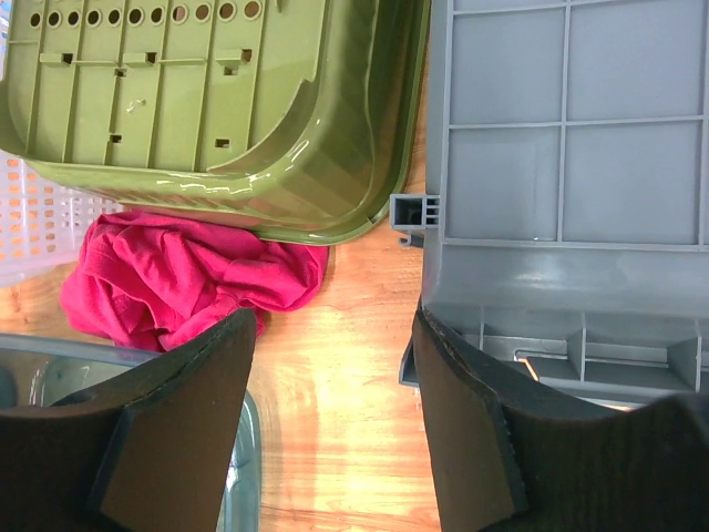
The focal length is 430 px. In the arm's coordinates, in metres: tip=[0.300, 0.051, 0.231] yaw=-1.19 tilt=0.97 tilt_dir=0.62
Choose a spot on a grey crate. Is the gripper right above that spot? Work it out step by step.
Grey crate: at (576, 145)
Going straight down, the gripper lands at: (380, 312)
Gap right in the picture ≈ 0.087 m
Gap up in the picture ≈ 0.072 m
Picture right, in the arm's axes = (cos(yaw), sin(yaw)) = (cos(-1.19), sin(-1.19)) = (0.372, -0.928)
Picture up, in the arm's axes = (-sin(yaw), cos(yaw)) = (0.928, 0.372)
Move = gap right · picture right + gap up · picture up = 0.087 · (0.372, -0.928) + 0.072 · (0.928, 0.372) = (0.099, -0.054) m
New position = tip + move = (0.300, 0.051) + (0.099, -0.054) = (0.399, -0.003) m
Length of the move = √(0.099² + (-0.054)²) = 0.113 m
Lined up (within 0.02 m)? 0.113 ≥ 0.02, so no
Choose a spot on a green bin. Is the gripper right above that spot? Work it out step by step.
Green bin: at (223, 100)
Going straight down, the gripper lands at: (380, 312)
Gap right in the picture ≈ -0.089 m
Gap up in the picture ≈ 0.116 m
Picture right, in the arm's axes = (cos(yaw), sin(yaw)) = (cos(-1.19), sin(-1.19)) = (0.372, -0.928)
Picture up, in the arm's axes = (-sin(yaw), cos(yaw)) = (0.928, 0.372)
Move = gap right · picture right + gap up · picture up = -0.089 · (0.372, -0.928) + 0.116 · (0.928, 0.372) = (0.075, 0.126) m
New position = tip + move = (0.300, 0.051) + (0.075, 0.126) = (0.375, 0.177) m
Length of the move = √(0.075² + 0.126²) = 0.147 m
Lined up (within 0.02 m)? 0.147 ≥ 0.02, so no
